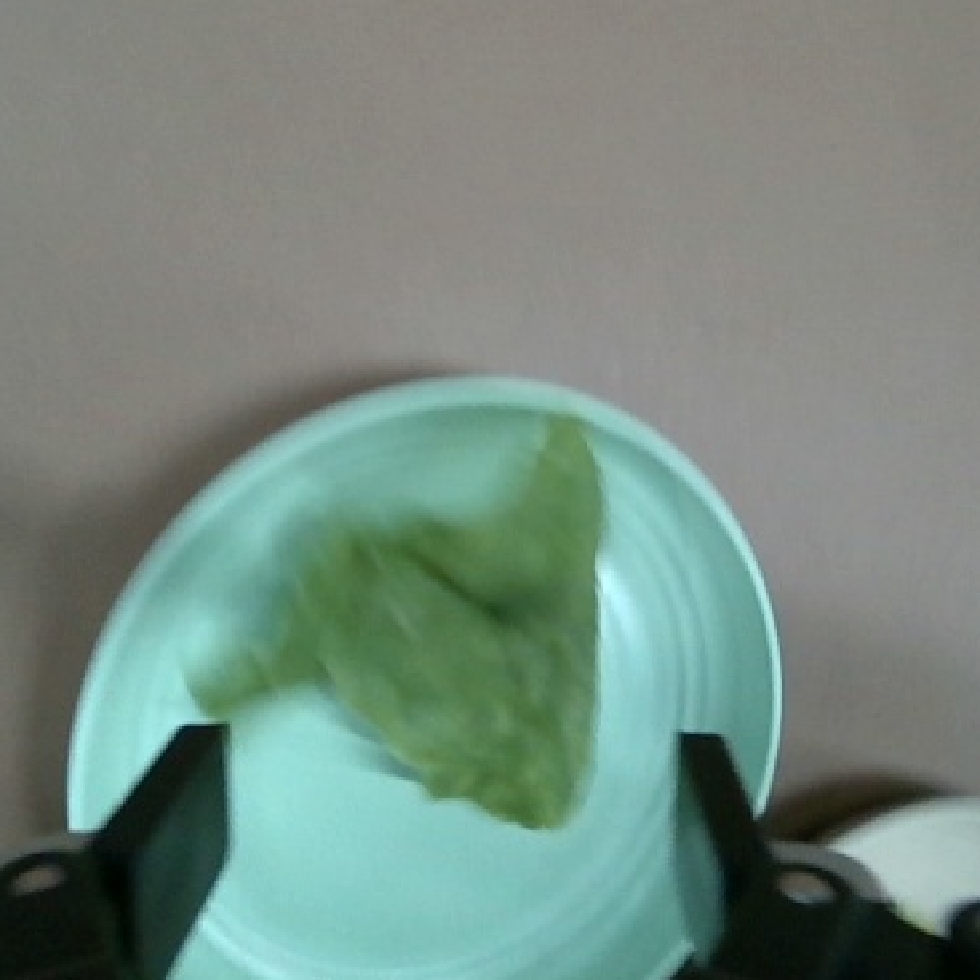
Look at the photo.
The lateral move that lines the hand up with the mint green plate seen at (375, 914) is 29 mm left.
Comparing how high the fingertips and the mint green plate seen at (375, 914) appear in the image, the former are higher.
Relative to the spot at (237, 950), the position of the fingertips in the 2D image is higher.
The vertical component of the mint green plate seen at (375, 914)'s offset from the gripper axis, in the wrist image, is 87 mm down.
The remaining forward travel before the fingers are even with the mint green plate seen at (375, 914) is 113 mm.
